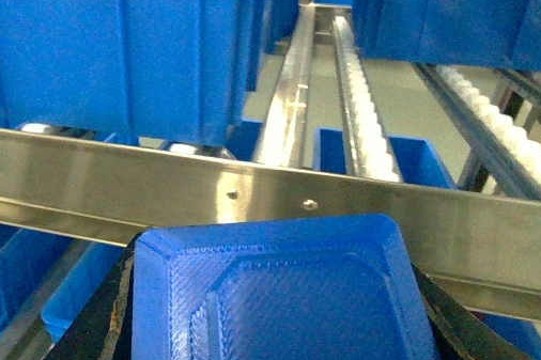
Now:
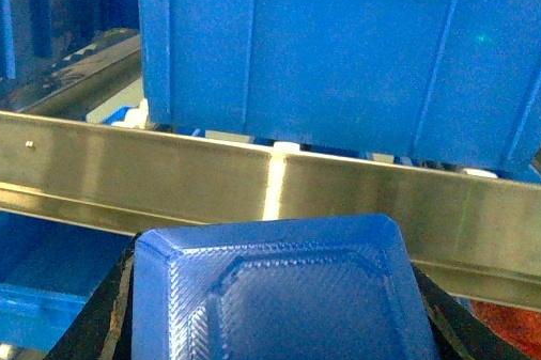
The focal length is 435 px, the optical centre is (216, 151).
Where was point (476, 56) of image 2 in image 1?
[154, 46]
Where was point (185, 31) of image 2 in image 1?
out of view
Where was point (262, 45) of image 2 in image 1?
out of view
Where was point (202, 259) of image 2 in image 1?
moved
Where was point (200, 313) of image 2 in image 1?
moved
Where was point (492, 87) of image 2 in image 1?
[174, 72]
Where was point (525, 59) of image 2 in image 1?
[191, 48]
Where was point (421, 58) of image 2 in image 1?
[115, 49]
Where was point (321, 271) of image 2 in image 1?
moved
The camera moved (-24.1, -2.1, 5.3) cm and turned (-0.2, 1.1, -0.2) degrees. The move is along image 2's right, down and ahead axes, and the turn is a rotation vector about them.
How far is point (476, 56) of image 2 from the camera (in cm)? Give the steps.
In image 1: (154, 46)
Lens distortion: small
Corrected for the turn = (154, 46) rotated by (0.2, -1.1, 0.2) degrees = (146, 44)
Disparity in x = 146 - 476 = -330 px
Pixels from centre = 146 - 216 = -70 px
Depth = (focal length × move right - pixels from centre × move ahead) / disparity = (435 × (-24.1) - (-70) × 5.3) / (-330) = (-10483.5 - (-371)) / (-330) = -10112.5 / (-330) = 30.6 cm
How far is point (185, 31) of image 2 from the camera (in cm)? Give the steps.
In image 1: out of view, so can't triangulate
Depth ≈ 34.4 cm
